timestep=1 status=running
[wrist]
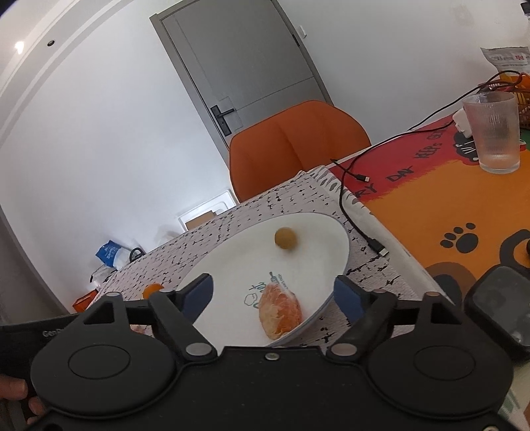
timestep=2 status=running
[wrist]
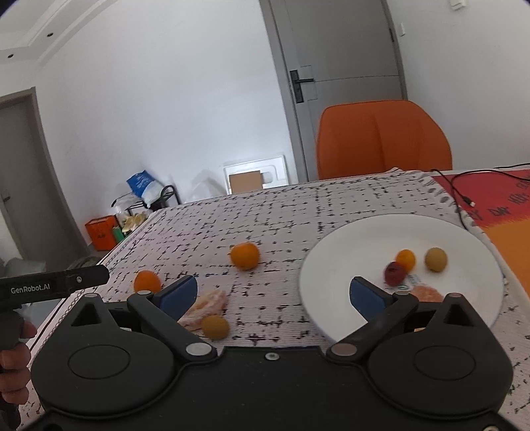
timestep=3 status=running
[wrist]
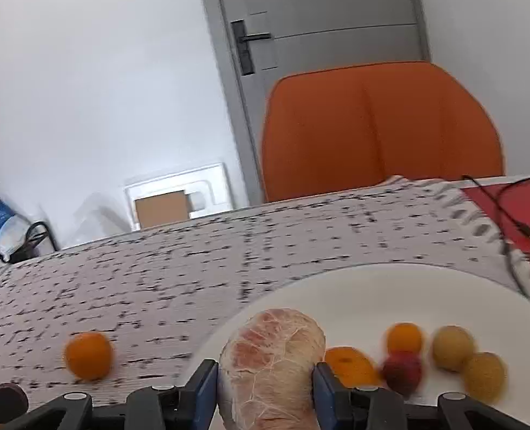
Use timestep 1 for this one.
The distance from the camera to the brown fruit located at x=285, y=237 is 11.2 inches.
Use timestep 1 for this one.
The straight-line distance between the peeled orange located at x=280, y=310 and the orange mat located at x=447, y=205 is 8.7 inches.
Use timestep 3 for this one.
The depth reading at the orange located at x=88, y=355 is 10.0 inches.
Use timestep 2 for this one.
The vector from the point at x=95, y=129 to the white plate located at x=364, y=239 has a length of 95.2 inches.
